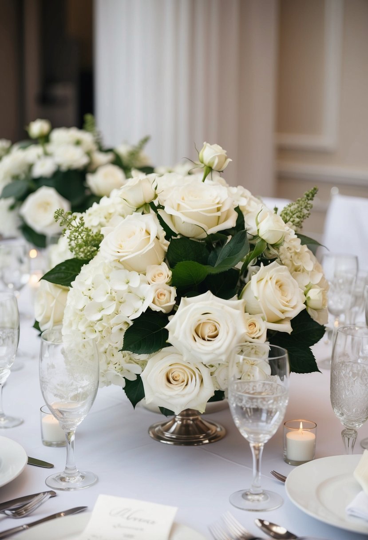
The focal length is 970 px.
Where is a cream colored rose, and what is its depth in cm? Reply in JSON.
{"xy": [207, 327], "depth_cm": 119.9}
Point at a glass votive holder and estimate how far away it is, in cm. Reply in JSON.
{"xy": [299, 441], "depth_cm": 127.7}
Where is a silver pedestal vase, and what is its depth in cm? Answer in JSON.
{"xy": [187, 430], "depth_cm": 136.3}
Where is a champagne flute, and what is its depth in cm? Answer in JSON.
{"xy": [257, 410], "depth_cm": 112.0}
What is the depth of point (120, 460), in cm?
130.0
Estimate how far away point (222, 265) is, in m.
1.26
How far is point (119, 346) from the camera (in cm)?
127.1
